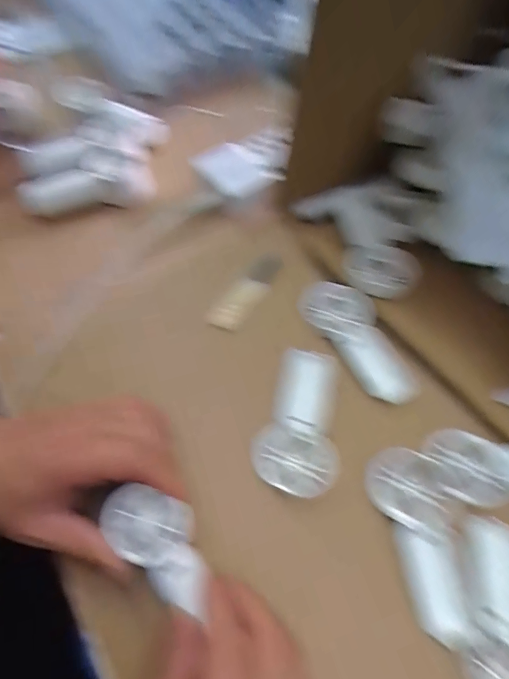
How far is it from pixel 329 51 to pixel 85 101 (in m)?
0.30

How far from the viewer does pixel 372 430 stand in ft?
1.02

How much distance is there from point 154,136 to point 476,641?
1.657 feet

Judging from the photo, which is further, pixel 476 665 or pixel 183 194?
pixel 183 194

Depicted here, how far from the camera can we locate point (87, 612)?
0.851 ft

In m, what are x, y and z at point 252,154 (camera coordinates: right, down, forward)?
(-0.002, -0.192, 0.416)

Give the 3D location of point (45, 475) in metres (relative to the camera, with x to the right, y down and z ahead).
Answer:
(-0.124, 0.081, 0.239)

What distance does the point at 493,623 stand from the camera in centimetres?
25.7

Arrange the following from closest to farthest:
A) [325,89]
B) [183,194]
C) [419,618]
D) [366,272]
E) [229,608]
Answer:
[229,608] < [419,618] < [325,89] < [366,272] < [183,194]

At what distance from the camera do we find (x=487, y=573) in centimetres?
26.7

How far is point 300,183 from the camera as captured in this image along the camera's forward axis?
39.8 centimetres

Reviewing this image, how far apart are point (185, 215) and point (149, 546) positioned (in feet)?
0.98

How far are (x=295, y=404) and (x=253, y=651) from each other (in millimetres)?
159

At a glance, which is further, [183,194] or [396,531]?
[183,194]

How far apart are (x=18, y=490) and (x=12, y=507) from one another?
0.035 feet

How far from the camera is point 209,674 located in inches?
8.03

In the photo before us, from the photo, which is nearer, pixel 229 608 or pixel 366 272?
pixel 229 608

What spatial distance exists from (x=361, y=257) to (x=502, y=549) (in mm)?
247

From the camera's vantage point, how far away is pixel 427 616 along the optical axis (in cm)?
25.4

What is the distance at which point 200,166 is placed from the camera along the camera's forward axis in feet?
1.29

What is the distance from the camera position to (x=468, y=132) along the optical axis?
0.30 m

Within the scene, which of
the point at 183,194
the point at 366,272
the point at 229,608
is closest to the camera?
the point at 229,608

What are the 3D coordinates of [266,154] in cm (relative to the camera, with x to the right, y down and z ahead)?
(1.3, -19.6, 42.4)
